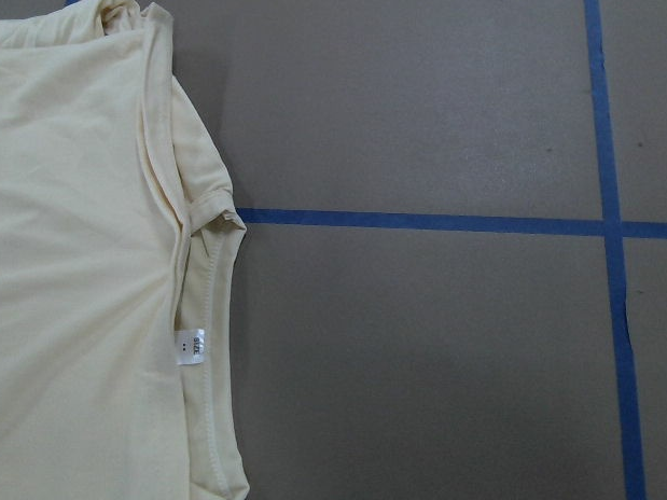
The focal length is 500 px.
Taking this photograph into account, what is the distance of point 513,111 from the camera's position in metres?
0.328

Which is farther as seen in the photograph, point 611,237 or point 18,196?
point 18,196

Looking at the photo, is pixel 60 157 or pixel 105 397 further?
pixel 60 157

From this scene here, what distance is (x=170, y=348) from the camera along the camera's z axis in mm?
301

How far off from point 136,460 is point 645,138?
362 mm

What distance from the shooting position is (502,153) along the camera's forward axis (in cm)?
31.9

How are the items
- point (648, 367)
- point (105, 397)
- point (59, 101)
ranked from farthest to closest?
point (59, 101)
point (105, 397)
point (648, 367)

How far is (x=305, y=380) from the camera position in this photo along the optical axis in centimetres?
28.8

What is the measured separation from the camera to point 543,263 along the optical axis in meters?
0.294

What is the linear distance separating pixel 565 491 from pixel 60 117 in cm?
41.0

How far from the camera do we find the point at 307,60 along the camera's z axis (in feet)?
1.176

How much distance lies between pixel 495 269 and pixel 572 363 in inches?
2.59

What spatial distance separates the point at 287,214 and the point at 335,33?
14.4 cm

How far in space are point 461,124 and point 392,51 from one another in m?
0.076

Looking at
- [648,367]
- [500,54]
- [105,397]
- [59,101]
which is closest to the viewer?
[648,367]

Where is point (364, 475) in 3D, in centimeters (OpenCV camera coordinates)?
(1.7, 12.2, 26.9)

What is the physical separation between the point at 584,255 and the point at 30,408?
0.339 metres

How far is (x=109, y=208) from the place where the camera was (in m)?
0.336

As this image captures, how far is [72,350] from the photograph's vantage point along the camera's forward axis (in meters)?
0.304

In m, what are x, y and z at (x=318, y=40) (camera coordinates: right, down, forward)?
(-0.011, -0.153, 0.363)

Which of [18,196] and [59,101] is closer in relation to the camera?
[18,196]

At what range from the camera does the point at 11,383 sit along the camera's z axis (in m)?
0.298

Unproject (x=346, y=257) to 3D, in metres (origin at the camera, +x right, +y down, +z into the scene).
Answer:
(0.008, 0.004, 0.309)
